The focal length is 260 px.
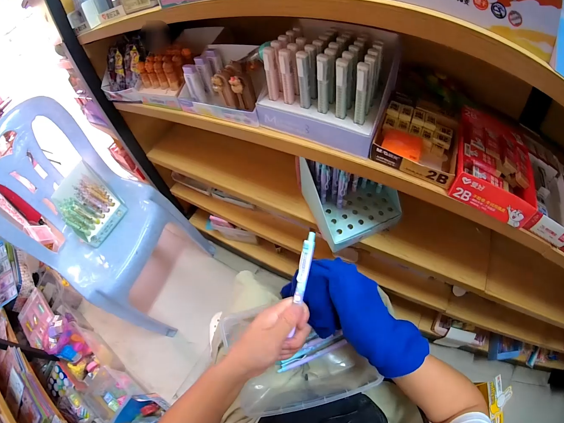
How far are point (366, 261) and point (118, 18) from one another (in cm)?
76.1

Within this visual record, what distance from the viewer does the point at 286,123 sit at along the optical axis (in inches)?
13.09

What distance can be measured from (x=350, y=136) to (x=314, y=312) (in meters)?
0.21

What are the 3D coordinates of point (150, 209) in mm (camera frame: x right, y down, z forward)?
(-353, -4, 643)

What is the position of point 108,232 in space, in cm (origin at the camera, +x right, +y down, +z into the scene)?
(-50.2, 6.5, 63.6)

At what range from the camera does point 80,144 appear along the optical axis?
62.4 centimetres

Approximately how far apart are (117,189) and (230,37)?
56.6 cm

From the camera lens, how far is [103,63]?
0.47 meters

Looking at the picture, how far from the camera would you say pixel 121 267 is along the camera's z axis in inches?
22.46

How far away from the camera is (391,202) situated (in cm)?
47.1

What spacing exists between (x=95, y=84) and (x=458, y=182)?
2.484 feet

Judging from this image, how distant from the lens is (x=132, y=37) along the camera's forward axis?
1.358 feet

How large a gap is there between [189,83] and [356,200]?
362 mm

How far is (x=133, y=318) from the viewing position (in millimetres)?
648

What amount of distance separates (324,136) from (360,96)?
78 millimetres

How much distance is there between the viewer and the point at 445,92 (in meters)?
0.35

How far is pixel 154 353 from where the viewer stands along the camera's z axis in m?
0.82

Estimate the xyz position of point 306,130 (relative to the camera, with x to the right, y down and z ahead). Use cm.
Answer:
(3.2, -10.3, 32.3)
